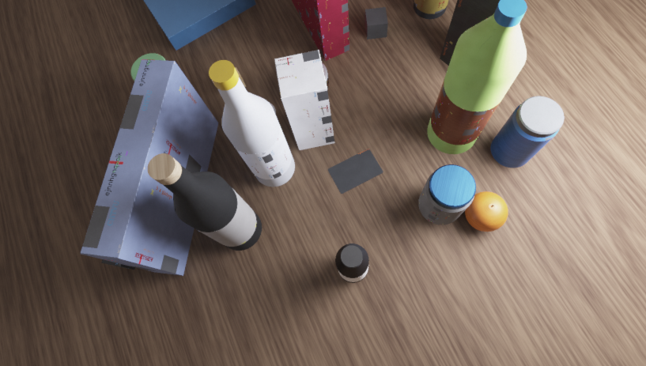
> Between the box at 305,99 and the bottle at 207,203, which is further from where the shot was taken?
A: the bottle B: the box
B
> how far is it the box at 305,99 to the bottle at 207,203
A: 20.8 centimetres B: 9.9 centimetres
A
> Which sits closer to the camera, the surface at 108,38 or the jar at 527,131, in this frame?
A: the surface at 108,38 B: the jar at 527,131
B
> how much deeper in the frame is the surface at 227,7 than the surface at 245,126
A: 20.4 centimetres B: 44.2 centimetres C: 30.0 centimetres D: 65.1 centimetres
C
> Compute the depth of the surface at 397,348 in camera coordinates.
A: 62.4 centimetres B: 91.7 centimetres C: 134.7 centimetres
A
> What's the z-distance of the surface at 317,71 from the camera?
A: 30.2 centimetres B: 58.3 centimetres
B
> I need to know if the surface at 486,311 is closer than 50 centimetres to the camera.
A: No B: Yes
A
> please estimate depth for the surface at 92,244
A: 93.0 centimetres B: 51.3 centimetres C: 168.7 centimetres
B
